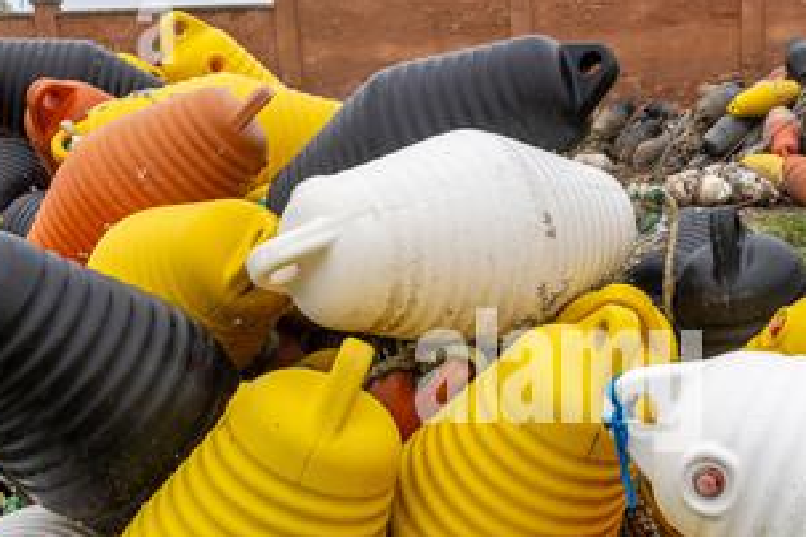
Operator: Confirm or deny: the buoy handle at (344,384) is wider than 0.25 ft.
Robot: no
